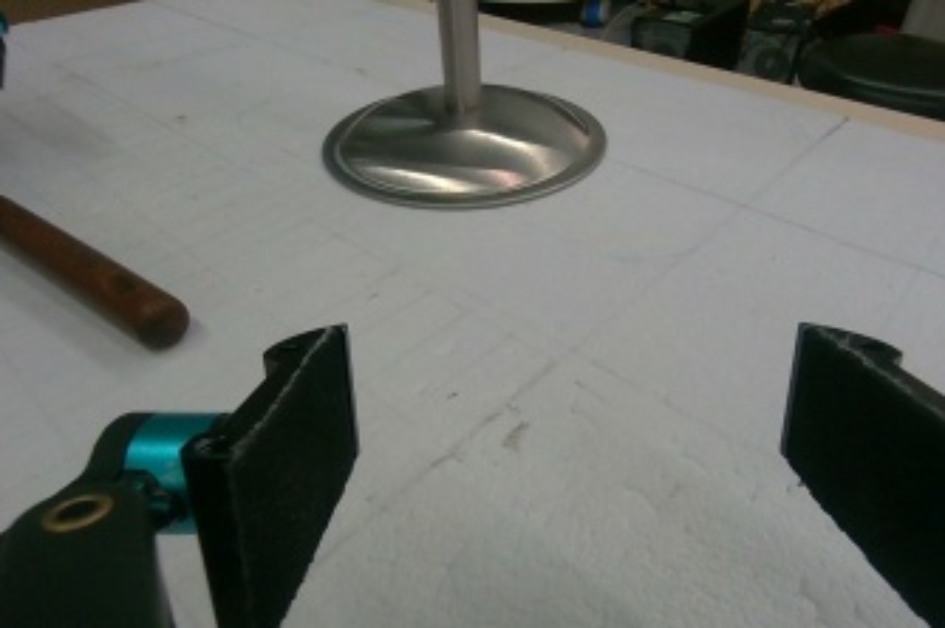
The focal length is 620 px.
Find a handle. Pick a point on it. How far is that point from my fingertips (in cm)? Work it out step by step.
Where the fingertips would meet: pixel (554, 374), depth: about 11.2 cm
Handle: pixel (125, 298), depth: about 20.0 cm
Forward = object depth - fingertip depth = 20.0 - 11.2 = 8.8 cm
Right of the fingertips: about -13.3 cm
Down from the fingertips: about -2.0 cm
Total distance = sqrt(forward^2 + right^2 + down^2) = sqrt(8.8^2 + (-13.3)^2 + (-2.0)^2) = 16.1 cm
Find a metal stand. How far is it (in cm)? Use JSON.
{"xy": [462, 145], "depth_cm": 29.5}
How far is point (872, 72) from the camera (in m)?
0.97
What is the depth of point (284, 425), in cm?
7.9
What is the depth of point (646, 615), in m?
0.14
